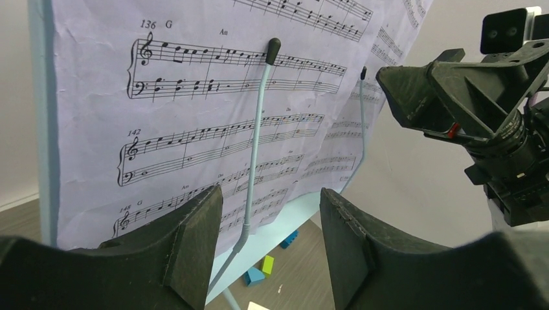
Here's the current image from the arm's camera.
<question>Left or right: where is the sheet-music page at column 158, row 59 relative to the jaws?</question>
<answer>left</answer>
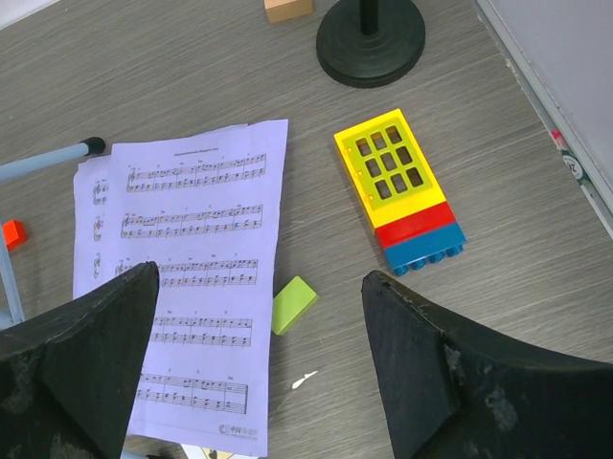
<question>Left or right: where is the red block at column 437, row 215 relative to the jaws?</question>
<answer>right</answer>
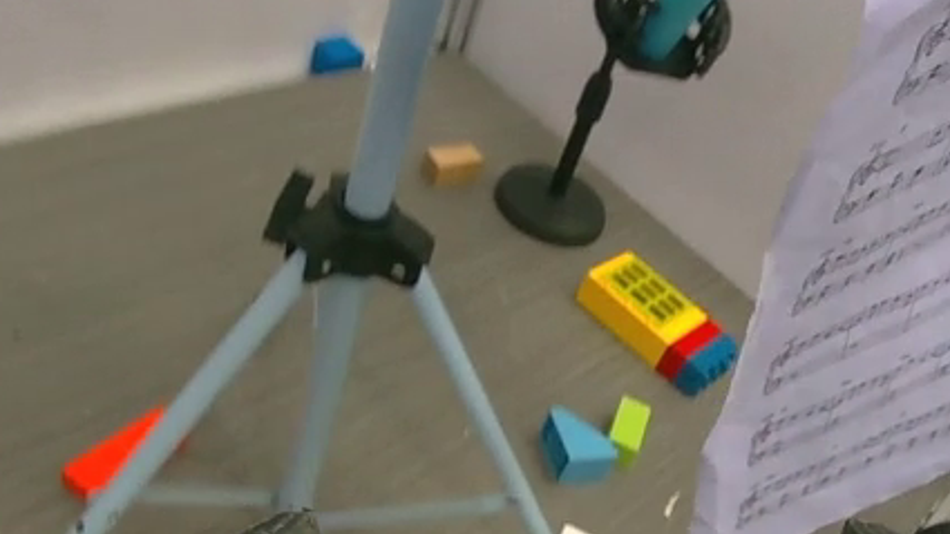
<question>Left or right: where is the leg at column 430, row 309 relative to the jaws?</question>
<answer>left</answer>
